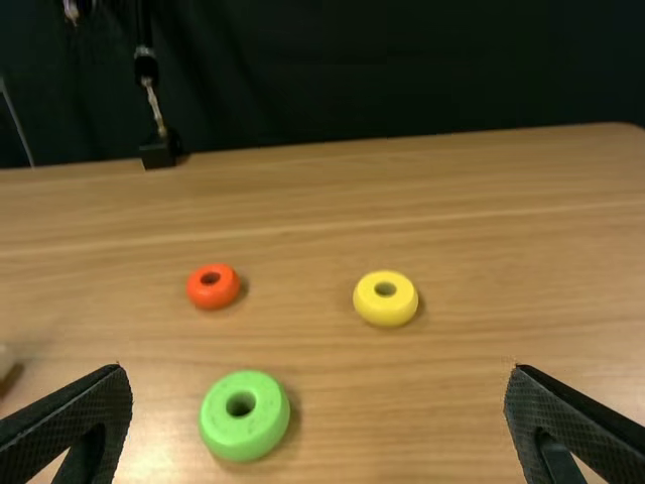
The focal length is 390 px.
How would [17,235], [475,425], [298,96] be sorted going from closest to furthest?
1. [475,425]
2. [17,235]
3. [298,96]

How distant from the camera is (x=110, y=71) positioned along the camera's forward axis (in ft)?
2.119

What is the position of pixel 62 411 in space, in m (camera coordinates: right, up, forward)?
(-0.047, -0.031, 0.072)

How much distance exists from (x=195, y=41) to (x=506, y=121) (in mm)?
538

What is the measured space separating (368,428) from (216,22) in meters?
0.627

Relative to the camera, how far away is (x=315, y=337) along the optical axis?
29.1 cm

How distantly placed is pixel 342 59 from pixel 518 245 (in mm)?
430

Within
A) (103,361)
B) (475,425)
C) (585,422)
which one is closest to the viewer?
(585,422)

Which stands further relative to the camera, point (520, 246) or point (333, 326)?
point (520, 246)

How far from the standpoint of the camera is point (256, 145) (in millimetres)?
719

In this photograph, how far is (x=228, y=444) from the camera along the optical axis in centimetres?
20.8

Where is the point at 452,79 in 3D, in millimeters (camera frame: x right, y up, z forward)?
(222, 270, 636)

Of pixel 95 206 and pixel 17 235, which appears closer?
pixel 17 235

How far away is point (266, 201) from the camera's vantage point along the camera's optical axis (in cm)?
46.5

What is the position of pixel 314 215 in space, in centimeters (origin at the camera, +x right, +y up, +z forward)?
(-0.1, 3.1, 43.2)

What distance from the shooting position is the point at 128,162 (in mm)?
600

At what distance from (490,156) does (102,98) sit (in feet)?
2.086

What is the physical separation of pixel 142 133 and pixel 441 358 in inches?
25.66

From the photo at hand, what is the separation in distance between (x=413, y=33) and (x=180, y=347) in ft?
1.870

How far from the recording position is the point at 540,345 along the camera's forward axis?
268 mm

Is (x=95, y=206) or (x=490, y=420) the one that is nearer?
(x=490, y=420)

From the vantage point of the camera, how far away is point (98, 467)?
83 mm

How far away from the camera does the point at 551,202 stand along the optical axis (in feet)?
1.366
